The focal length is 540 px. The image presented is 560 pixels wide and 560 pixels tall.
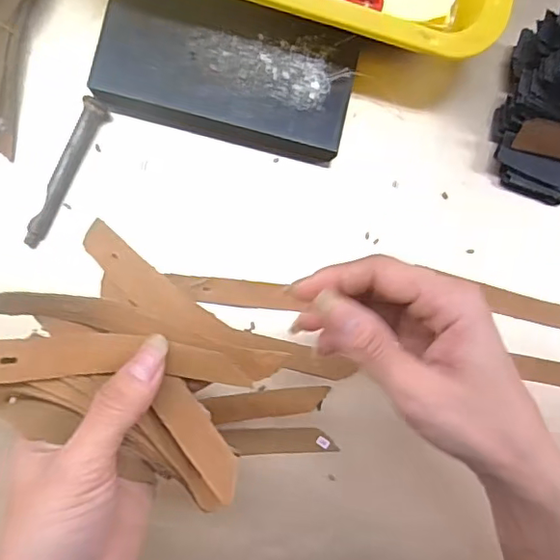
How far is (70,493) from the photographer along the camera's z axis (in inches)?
8.01

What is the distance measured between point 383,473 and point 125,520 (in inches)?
6.73

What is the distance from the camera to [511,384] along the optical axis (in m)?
0.23

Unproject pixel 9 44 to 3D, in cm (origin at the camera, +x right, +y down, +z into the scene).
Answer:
(-15.6, -13.5, 33.5)

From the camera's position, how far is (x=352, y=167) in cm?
36.9

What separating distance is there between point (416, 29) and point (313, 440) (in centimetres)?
25.8

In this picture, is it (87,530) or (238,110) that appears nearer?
(87,530)

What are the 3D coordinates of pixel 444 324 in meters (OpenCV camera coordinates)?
(0.070, 0.019, 0.228)

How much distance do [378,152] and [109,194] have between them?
17.7 centimetres

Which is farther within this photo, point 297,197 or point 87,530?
point 297,197

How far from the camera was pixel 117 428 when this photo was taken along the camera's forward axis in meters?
0.21

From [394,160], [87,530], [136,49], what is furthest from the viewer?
[394,160]

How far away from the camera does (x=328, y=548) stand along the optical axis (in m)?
0.34

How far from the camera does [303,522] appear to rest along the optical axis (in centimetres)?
34.2

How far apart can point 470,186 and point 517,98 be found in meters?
0.06

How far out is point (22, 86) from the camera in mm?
348

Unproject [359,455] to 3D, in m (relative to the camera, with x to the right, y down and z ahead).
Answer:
(0.051, 0.114, 0.344)

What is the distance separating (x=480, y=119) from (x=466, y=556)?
0.961 feet

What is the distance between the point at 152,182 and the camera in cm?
35.4

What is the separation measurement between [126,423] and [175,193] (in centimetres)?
18.0

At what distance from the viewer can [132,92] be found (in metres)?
0.33

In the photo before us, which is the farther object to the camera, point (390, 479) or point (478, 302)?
point (390, 479)

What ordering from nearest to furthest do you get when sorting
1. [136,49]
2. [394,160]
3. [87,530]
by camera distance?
[87,530], [136,49], [394,160]
